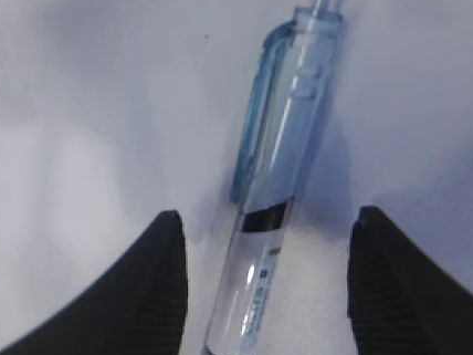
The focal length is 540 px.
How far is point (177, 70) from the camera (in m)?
0.132
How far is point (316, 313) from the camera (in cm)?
13.6
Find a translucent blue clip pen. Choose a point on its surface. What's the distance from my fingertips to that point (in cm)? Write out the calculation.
Where the fingertips would meet: at (263, 224), depth ≈ 12.1 cm
Translucent blue clip pen: at (292, 76), depth ≈ 12.1 cm
Forward = object depth - fingertip depth = 12.1 - 12.1 = 0.0 cm
Right of the fingertips ≈ 0.6 cm
Down from the fingertips ≈ -3.3 cm
Distance = √(forward² + right² + down²) = √(0.0² + 0.6² + (-3.3)²) = 3.4 cm
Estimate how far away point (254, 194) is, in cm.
12.3
